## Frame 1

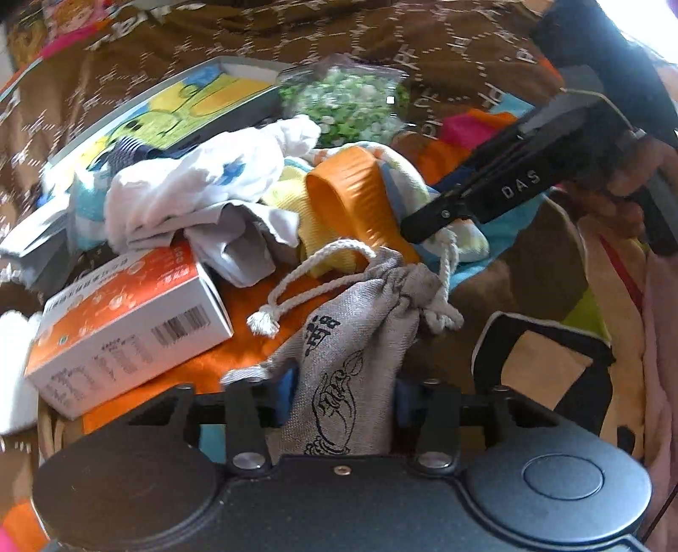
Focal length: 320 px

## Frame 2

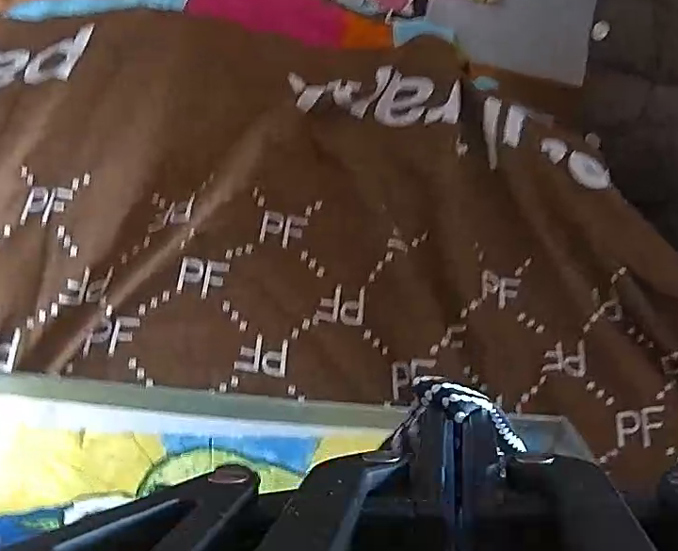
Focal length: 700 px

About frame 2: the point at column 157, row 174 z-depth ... 50.5 centimetres
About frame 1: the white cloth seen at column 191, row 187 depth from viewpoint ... 12.8 centimetres
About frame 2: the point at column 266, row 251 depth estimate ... 49.8 centimetres
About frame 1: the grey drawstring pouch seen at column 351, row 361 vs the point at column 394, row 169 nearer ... The grey drawstring pouch seen at column 351, row 361
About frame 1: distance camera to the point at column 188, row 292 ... 14.1 centimetres
